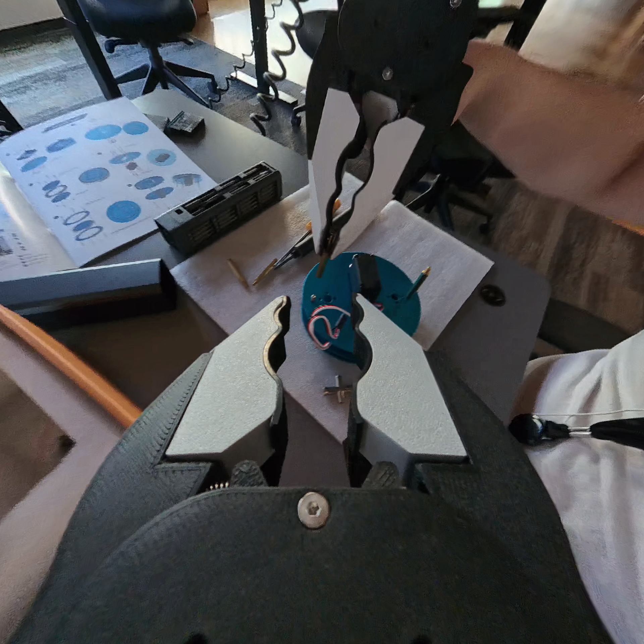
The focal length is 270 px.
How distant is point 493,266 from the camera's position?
1.203 feet

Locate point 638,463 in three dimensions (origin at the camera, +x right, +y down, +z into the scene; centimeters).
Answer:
(25.4, 11.3, 21.6)

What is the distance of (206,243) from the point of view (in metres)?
0.34

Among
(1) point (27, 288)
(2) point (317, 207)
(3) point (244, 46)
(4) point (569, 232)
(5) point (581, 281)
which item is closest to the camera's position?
(2) point (317, 207)

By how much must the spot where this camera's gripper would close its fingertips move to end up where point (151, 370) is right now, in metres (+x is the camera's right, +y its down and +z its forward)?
(-0.166, 0.062, 0.111)

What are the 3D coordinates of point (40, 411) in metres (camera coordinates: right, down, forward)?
(-0.236, 0.075, 0.227)

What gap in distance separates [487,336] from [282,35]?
344.6 centimetres

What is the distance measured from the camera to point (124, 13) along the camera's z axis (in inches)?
49.65

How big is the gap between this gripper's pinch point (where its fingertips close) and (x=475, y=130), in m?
0.24

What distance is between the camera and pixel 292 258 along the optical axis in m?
0.33

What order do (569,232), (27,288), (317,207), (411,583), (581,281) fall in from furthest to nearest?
(569,232) > (581,281) > (27,288) > (317,207) > (411,583)

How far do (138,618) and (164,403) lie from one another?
0.05m

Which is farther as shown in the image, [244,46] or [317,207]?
[244,46]

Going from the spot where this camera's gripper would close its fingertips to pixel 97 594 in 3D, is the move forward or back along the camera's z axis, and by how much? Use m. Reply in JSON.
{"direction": "back", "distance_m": 0.112}

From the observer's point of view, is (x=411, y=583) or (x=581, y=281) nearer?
(x=411, y=583)

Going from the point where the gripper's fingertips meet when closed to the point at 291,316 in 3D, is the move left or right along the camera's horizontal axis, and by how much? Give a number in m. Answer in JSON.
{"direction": "left", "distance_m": 0.034}

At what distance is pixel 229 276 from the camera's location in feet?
1.05

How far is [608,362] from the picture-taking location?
0.29m

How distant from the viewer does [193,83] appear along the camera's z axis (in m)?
1.88

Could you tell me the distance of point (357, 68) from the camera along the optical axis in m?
0.16

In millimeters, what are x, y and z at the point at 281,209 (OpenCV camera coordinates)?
(-57, -159, 381)

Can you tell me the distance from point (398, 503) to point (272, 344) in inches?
2.51

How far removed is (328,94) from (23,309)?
30.8cm

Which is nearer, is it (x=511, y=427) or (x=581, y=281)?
(x=511, y=427)

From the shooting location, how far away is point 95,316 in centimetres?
27.0

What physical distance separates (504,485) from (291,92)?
2.58 m

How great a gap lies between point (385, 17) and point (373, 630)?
0.24 meters
